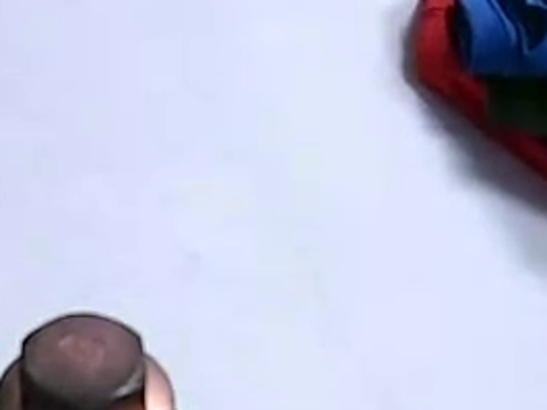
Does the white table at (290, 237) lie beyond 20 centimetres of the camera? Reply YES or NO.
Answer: YES
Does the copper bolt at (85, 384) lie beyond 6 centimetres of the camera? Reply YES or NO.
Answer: YES
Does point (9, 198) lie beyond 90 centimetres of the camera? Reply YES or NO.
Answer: NO
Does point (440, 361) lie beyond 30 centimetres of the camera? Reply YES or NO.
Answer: YES
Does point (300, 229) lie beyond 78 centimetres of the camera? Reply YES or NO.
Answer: NO
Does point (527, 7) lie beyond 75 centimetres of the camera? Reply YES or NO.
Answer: NO
